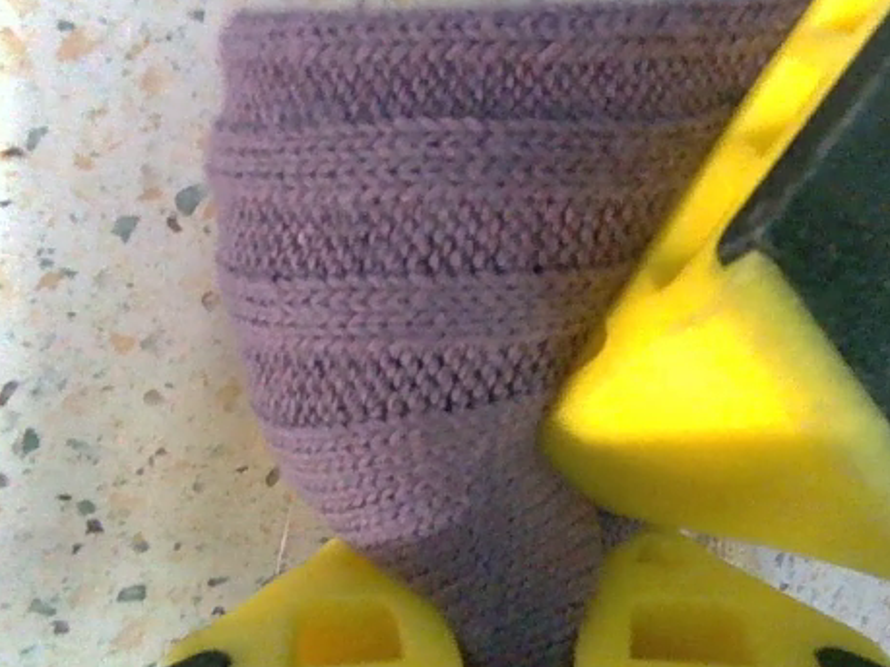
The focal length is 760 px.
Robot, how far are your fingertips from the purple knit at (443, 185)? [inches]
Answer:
2.1
